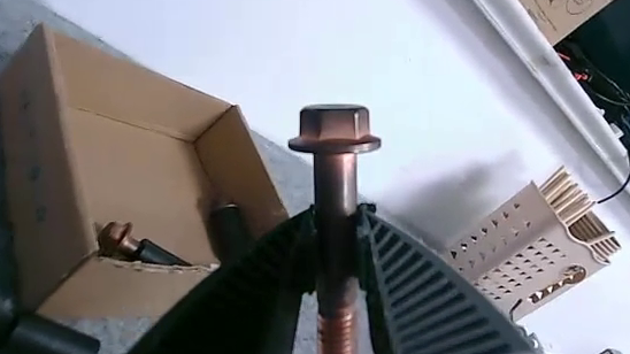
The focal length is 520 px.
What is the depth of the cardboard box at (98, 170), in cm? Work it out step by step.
Real size ≈ 15.7 cm
Opposite edges: (5, 179), (258, 156)
Size in the image = √((258 - 5)² + (179 - 156)²) = 254 px
Depth = focal length · real size / size in the image = 520 · 15.7 / 254 = 32.1 cm
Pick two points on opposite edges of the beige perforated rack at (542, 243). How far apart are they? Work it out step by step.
Real size ≈ 13.0 cm
Opposite edges: (501, 207), (565, 291)
Size in the image = √((565 - 501)² + (291 - 207)²) = 106 px
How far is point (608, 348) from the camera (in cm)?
106.7
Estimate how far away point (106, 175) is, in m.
0.313
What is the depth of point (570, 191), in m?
0.608
